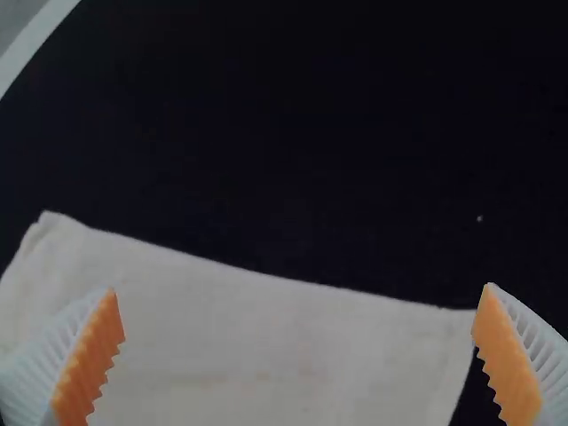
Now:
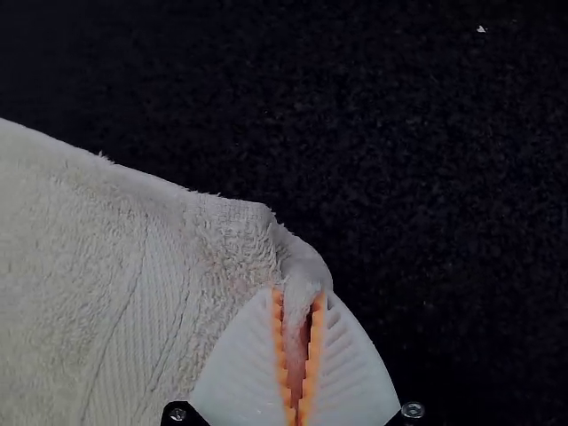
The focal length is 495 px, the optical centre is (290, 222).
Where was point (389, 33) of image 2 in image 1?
[445, 223]
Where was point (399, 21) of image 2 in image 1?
[448, 217]
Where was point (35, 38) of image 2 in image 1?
[242, 212]
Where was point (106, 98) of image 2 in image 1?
[314, 255]
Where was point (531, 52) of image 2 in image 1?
[503, 224]
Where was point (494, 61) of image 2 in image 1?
[488, 231]
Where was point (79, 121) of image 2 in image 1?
[299, 265]
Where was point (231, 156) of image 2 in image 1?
[387, 281]
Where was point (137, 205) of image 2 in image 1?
[344, 304]
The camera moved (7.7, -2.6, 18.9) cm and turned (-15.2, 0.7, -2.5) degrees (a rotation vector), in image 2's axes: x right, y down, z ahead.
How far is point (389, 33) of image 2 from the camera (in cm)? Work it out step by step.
In image 1: (445, 223)
Lens distortion: too large to triangulate
Depth ≈ 13.2 cm
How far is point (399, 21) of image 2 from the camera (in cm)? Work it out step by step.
In image 1: (448, 217)
Lens distortion: too large to triangulate
Depth ≈ 13.2 cm
